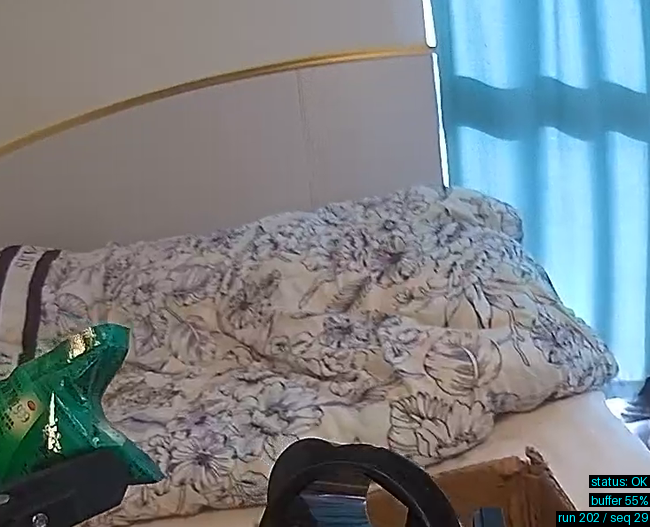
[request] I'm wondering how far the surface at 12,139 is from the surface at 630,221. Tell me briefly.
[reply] 1.73m or so.
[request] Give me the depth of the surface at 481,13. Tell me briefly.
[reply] The surface at 481,13 sits about 1.29m away.
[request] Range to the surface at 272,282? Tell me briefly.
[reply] About 0.85m from the camera.
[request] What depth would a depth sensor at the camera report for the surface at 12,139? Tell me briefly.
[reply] Looks like 1.31m.
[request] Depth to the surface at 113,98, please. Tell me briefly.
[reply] 1.29m from the camera.
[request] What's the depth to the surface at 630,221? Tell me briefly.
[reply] Somewhere near 1.39m.
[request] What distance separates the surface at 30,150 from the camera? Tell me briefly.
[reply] Close to 1.30m.
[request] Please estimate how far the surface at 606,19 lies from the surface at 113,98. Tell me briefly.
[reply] I get 1.29m.
